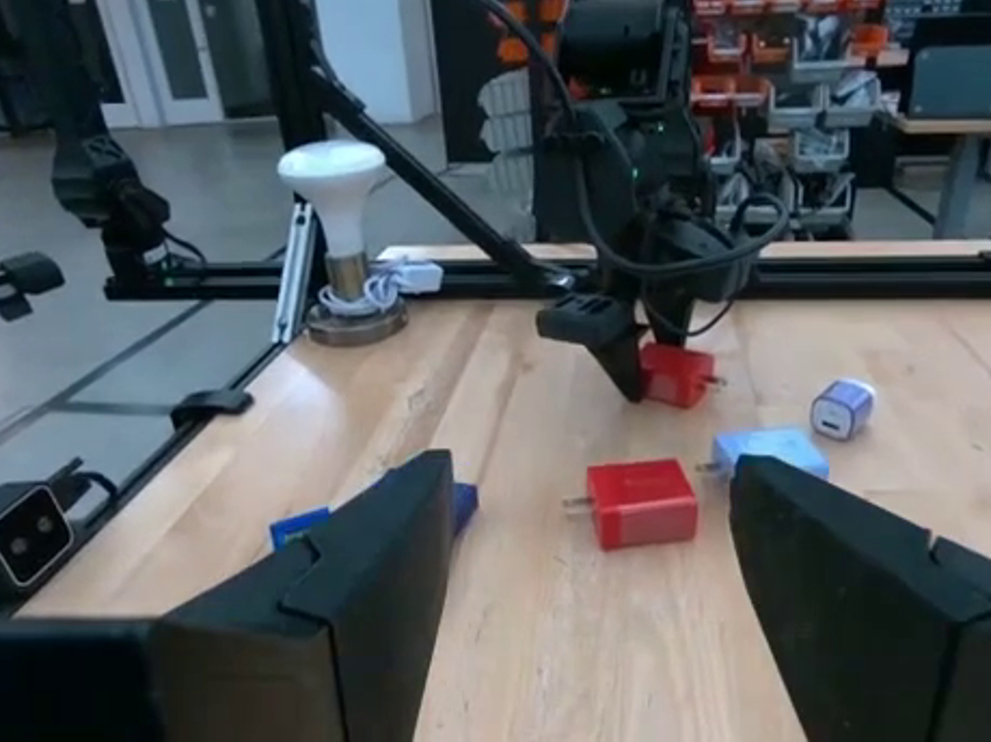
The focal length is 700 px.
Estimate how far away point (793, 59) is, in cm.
201.1
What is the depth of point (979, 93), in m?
1.913
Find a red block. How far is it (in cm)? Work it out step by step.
Pixel: (640, 492)
Edge pixels: (594, 509), (693, 496)
Span in the image = √((693 - 594)² + (509 - 496)²) = 100 px
Actual span ≈ 5.5 cm
Distance = focal length × actual span / span in the image = 700 × 5.5 / 100 = 38.5 cm
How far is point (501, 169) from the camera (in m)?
2.781
